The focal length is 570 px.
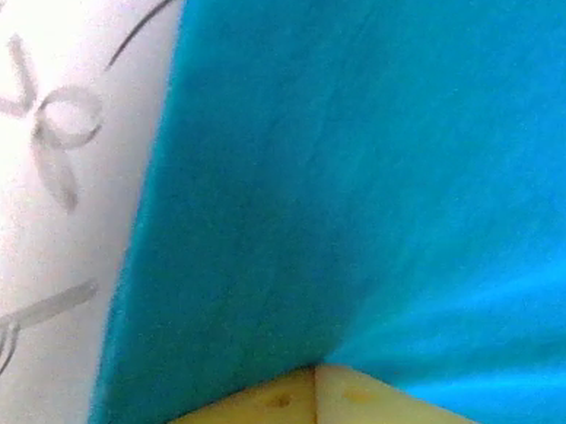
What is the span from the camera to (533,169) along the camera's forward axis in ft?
0.292

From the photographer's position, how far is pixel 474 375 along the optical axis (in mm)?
101

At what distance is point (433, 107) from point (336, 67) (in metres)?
0.016

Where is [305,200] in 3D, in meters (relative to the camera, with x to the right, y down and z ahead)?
(0.003, -0.002, 0.080)

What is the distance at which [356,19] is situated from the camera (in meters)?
0.073

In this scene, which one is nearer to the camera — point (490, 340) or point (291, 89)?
point (291, 89)

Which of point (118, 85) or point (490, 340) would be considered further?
point (490, 340)

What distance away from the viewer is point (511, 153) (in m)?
0.087

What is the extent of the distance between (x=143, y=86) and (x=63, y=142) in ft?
0.039

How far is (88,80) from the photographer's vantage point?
0.226 feet

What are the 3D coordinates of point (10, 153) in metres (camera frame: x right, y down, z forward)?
(-0.033, -0.007, 0.069)

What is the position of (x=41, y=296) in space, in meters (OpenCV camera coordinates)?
(-0.032, 0.011, 0.076)

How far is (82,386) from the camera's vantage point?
0.271 feet

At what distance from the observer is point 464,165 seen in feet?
0.278

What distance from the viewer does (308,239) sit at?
8.2 centimetres

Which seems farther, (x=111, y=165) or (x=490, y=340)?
(x=490, y=340)

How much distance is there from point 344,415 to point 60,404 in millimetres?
40

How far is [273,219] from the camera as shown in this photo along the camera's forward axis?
0.260ft

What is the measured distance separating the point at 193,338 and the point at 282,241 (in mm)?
19

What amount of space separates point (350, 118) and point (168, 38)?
0.026 meters
